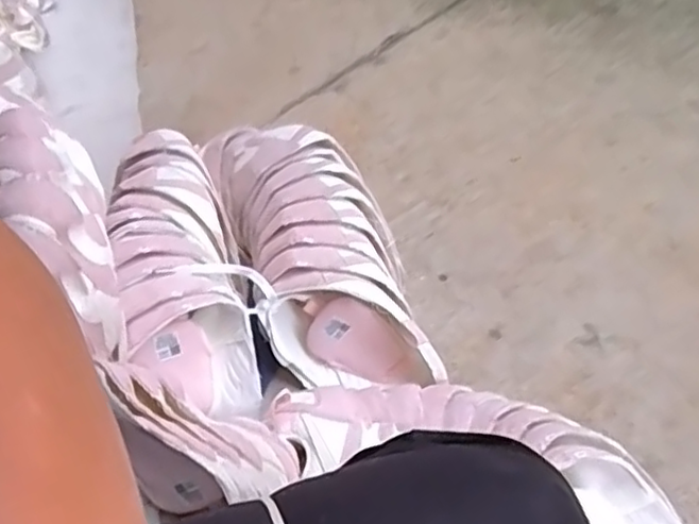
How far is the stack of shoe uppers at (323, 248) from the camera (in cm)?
78.9
